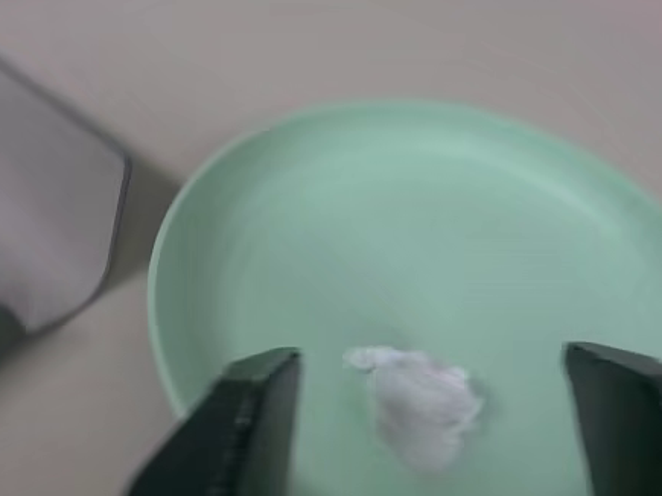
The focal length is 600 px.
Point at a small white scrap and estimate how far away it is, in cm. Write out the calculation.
Position in the image: (413, 402)
Edges: (399, 350), (452, 462)
Size in pixels = sqrt((452 - 399)^2 + (462 - 350)^2) = 124 px
Actual size ≈ 3.9 cm
Depth = focal length * actual size / size in pixels = 600 * 3.9 / 124 = 18.9 cm
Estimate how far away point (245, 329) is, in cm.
19.5
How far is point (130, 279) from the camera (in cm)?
20.2
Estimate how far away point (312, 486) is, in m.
0.17
